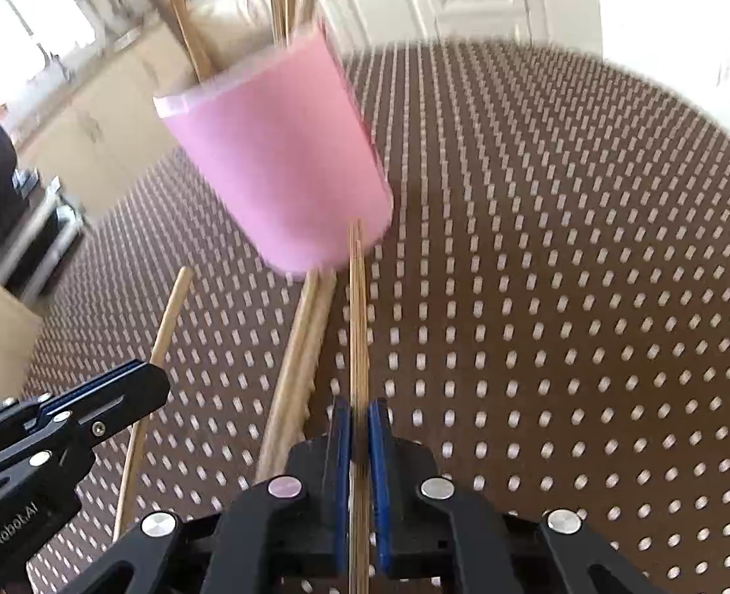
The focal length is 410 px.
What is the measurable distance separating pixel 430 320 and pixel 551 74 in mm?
215

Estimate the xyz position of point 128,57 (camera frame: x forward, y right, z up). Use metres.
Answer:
(1.216, -0.940, 0.974)

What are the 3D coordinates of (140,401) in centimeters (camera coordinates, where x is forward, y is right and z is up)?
(12.3, -7.9, -3.6)

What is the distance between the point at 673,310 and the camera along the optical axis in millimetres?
128

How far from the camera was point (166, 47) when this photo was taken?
1384 millimetres

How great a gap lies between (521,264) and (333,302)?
0.08m

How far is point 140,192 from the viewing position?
0.33 m

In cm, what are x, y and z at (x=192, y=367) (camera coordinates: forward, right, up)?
(18.6, -8.5, -3.4)

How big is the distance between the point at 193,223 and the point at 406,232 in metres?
0.15

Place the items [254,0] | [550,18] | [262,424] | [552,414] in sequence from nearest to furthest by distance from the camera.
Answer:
[552,414]
[262,424]
[550,18]
[254,0]

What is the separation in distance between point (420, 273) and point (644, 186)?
0.12 m

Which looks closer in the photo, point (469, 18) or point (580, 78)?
point (580, 78)

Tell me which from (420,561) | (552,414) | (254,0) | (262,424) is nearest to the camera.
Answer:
(420,561)

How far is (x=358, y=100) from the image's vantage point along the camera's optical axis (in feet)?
0.93

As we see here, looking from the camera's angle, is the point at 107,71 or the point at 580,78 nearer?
the point at 580,78

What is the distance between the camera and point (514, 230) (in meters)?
0.17

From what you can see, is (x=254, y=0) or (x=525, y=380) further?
(x=254, y=0)

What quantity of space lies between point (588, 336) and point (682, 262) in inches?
2.44

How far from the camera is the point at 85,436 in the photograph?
0.11m

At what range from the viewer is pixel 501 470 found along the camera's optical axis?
0.12 m

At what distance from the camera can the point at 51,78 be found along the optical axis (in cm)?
126.3

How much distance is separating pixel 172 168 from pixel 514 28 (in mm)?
1473

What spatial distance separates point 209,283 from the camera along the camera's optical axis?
21.7 cm
